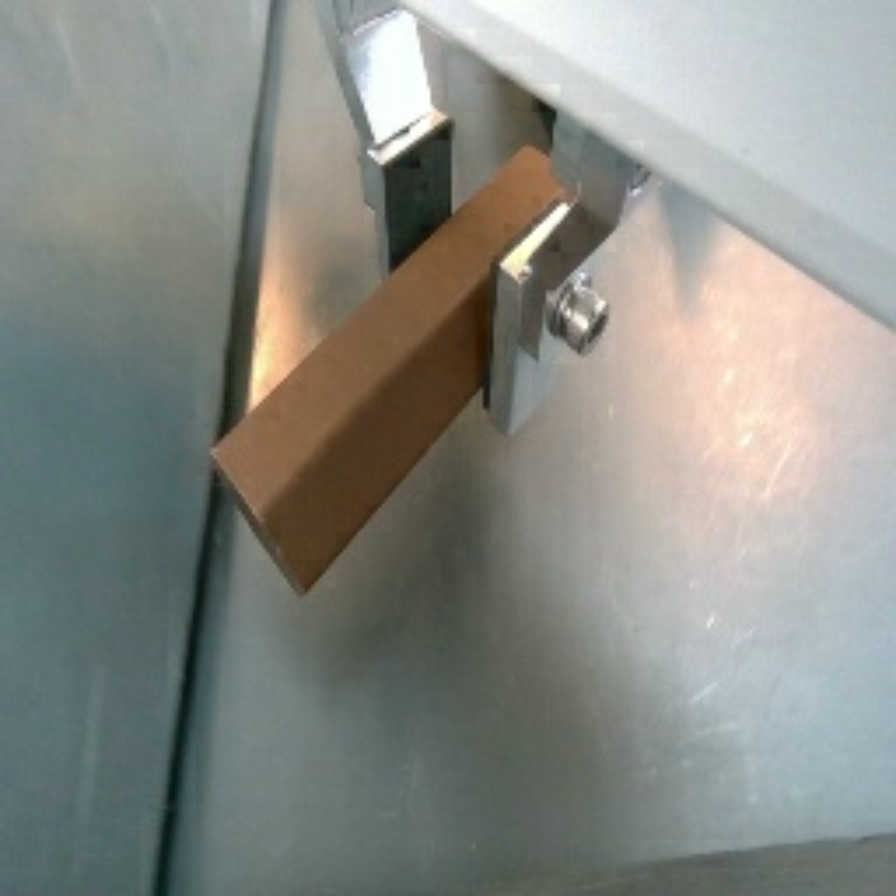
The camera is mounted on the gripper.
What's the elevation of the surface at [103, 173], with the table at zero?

approximately 1.7in

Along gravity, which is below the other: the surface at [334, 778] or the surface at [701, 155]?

the surface at [334, 778]

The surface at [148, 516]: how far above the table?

approximately 0.8in

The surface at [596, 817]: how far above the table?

approximately 0.0in

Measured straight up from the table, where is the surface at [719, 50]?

approximately 4.7in

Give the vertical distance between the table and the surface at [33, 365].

approximately 1.8in

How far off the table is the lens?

approximately 5.9in

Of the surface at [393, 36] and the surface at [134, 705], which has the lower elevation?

the surface at [134, 705]

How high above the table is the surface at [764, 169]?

approximately 4.5in

